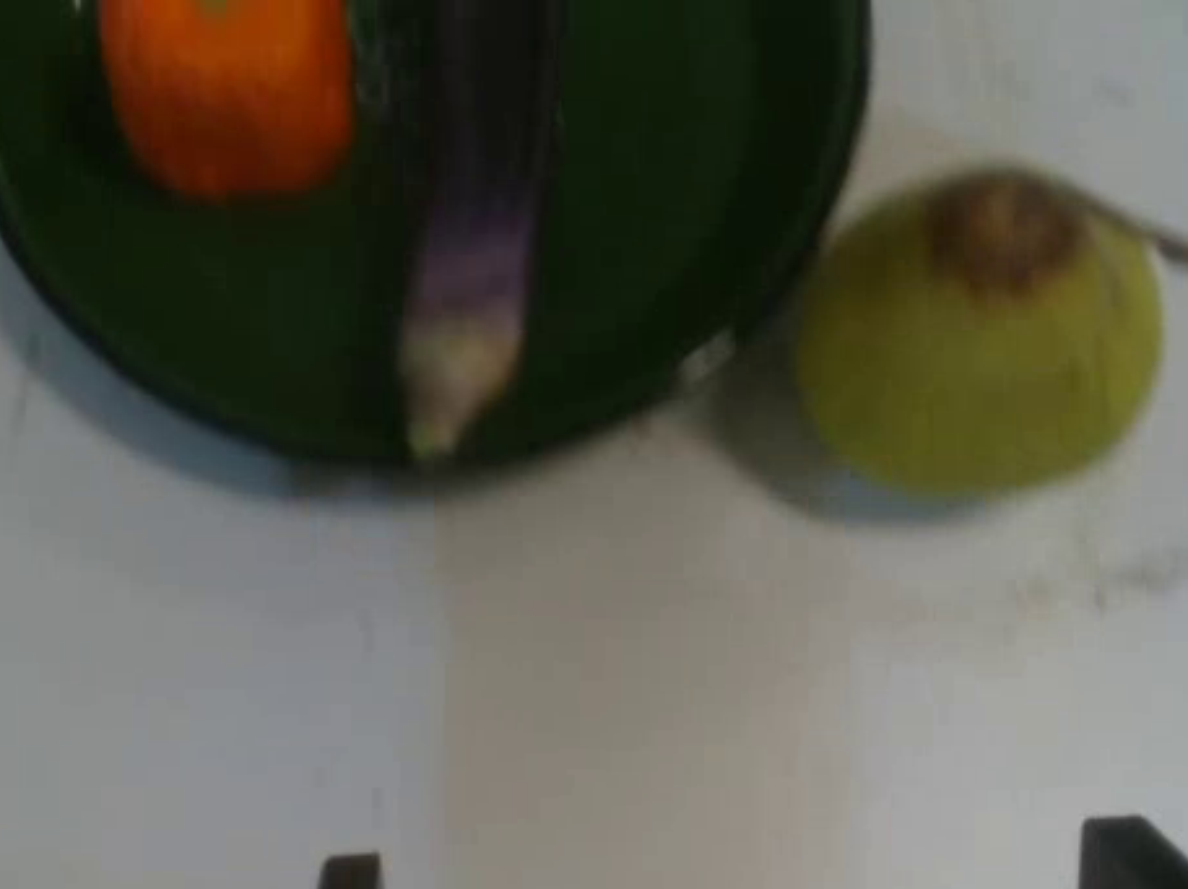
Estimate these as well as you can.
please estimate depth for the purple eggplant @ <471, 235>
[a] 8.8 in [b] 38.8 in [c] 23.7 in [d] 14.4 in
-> d
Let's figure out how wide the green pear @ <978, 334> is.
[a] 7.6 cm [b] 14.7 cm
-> a
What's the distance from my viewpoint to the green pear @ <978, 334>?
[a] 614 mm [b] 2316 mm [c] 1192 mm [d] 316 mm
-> d
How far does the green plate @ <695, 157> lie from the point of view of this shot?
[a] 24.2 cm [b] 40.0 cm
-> b
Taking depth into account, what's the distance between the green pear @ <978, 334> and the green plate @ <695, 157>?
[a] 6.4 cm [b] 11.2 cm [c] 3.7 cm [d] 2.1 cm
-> b
